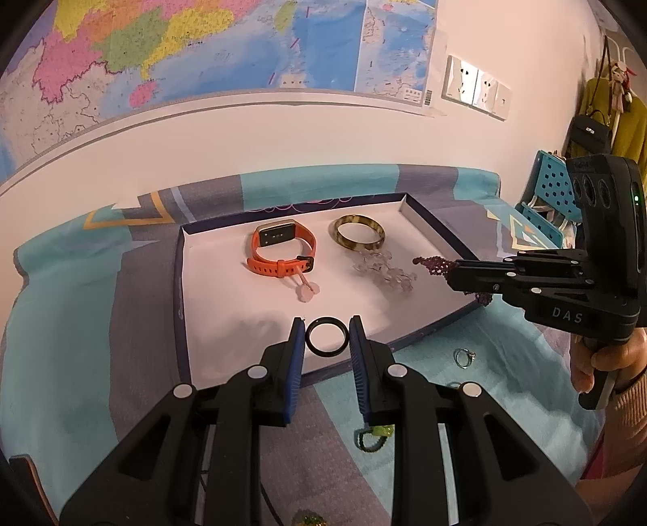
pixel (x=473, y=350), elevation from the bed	0.0 cm
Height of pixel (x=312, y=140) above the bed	7.6 cm
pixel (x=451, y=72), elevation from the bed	22.9 cm
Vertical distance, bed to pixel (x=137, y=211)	2.7 cm
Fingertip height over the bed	6.3 cm
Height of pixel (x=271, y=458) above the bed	0.0 cm
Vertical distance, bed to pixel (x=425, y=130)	10.4 cm
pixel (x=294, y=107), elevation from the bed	12.4 cm
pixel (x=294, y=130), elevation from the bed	9.2 cm
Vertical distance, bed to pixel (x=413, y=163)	3.8 cm
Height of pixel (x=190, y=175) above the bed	4.7 cm
